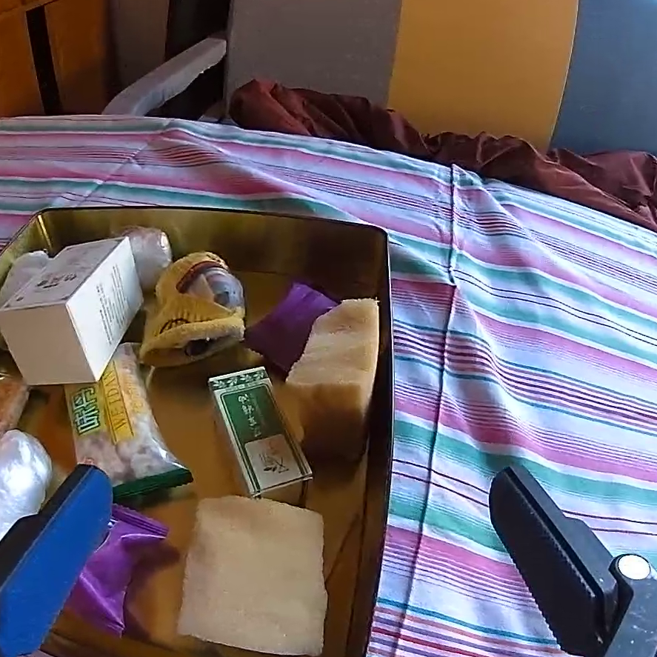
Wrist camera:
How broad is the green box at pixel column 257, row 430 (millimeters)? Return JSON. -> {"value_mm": 27}
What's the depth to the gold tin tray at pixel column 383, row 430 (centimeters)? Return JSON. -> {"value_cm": 20.0}
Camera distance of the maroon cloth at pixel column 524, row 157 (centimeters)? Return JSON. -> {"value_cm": 44.9}
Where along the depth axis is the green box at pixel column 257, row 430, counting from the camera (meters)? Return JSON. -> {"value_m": 0.209}
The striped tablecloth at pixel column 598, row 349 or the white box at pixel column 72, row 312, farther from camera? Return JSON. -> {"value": "striped tablecloth"}
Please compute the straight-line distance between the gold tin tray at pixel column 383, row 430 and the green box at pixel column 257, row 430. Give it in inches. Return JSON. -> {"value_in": 2.3}
